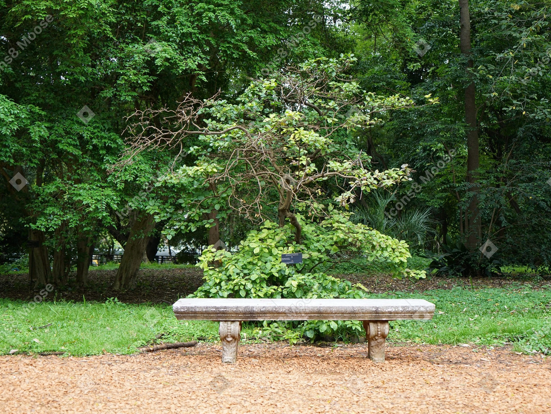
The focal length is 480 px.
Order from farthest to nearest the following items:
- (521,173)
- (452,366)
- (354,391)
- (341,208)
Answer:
1. (521,173)
2. (341,208)
3. (452,366)
4. (354,391)

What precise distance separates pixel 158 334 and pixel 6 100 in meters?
4.07

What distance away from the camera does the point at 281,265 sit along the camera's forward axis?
18.1 feet

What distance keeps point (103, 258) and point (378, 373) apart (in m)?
20.7

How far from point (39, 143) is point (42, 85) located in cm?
124

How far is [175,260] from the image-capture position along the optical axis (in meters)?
24.0

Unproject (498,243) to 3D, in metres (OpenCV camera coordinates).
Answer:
(5.06, 0.83, 10.82)

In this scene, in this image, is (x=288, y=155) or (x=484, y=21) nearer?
(x=288, y=155)

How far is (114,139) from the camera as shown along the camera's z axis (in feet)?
25.4

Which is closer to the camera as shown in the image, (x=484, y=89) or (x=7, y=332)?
(x=7, y=332)

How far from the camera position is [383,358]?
14.7ft

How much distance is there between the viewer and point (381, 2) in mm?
10167

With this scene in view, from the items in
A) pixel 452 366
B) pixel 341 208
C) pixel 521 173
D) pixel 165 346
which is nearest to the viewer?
pixel 452 366

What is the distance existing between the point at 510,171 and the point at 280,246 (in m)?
7.32

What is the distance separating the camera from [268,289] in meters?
5.39

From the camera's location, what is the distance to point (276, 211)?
7602 mm

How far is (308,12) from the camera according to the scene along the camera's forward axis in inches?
403

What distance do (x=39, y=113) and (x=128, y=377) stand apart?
17.0ft

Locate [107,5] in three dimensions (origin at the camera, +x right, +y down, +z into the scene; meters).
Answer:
(-2.47, -2.94, 7.08)

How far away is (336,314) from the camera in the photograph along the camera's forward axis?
439 centimetres

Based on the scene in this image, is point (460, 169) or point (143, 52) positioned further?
point (460, 169)

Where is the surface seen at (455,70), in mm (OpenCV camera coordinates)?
(4192, -3174, 11095)

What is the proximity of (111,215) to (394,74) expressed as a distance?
892cm
